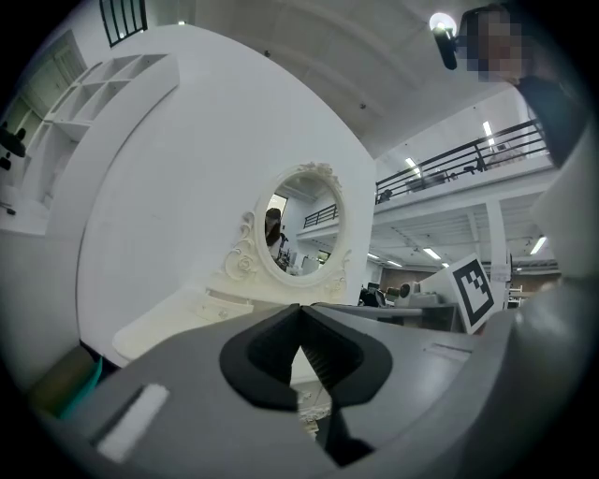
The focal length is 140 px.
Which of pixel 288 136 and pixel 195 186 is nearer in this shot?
pixel 195 186

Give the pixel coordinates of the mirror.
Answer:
(302,235)

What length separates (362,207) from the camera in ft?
3.205

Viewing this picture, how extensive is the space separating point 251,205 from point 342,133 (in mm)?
989

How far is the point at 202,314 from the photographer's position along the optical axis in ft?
1.161

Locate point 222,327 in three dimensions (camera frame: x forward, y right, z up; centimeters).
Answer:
(6.8, -4.5, -5.2)

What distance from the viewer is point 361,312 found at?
4.26 inches

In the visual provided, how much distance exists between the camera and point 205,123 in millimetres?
583

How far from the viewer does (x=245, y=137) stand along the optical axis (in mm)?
674

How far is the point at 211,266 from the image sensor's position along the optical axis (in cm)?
56.9

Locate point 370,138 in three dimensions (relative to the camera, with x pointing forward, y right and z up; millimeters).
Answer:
(3686, 2284, 3218)

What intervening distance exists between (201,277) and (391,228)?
14.106ft

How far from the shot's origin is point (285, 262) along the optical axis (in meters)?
0.706

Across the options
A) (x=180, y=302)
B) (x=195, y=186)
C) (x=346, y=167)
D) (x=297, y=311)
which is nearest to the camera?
(x=297, y=311)

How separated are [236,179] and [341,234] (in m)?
0.664

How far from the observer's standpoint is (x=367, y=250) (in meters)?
0.956

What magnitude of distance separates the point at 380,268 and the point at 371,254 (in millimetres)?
1081

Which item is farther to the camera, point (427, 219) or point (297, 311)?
point (427, 219)
